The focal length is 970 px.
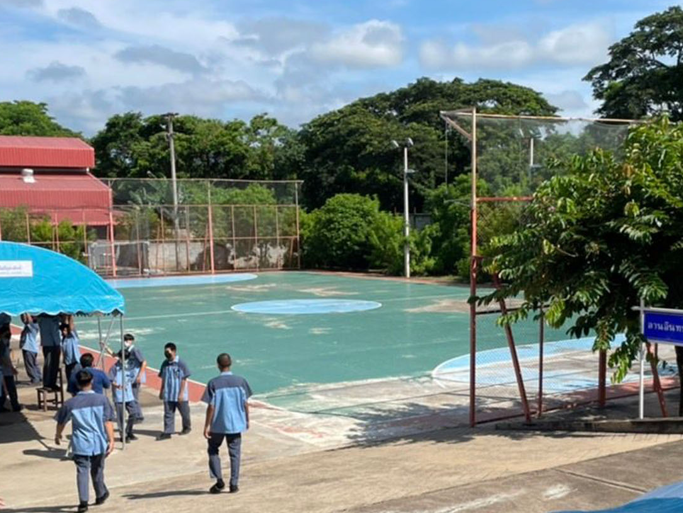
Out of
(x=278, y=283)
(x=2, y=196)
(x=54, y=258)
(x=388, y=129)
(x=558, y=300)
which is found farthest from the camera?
(x=388, y=129)

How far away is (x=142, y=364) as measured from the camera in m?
15.6

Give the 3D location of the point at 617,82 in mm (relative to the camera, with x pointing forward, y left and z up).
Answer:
(61818, -17794, 11154)

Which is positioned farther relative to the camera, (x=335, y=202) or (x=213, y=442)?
(x=335, y=202)

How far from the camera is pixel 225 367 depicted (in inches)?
429

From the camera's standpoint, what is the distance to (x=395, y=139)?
6720 centimetres

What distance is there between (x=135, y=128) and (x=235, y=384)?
72467 mm

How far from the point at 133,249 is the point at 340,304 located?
21.0 meters

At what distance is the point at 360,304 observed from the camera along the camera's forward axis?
36442 millimetres

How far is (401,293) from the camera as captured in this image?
4095cm

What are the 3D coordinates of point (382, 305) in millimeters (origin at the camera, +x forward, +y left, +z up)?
(35643, -1524, -1832)

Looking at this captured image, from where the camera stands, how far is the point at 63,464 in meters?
13.4

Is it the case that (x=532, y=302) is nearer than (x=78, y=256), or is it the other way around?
(x=532, y=302)

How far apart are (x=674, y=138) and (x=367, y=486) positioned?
638 centimetres

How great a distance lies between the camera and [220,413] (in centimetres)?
1050

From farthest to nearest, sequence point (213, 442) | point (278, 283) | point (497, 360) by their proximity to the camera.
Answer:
point (278, 283), point (497, 360), point (213, 442)

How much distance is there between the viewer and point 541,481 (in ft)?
31.9

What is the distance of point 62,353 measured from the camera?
58.2 feet

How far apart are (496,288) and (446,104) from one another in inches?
2515

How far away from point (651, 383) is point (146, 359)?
12.1m

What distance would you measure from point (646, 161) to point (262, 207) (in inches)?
1771

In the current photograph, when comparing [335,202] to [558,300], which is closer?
[558,300]

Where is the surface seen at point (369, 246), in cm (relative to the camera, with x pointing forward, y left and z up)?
(5524, -164, 58)
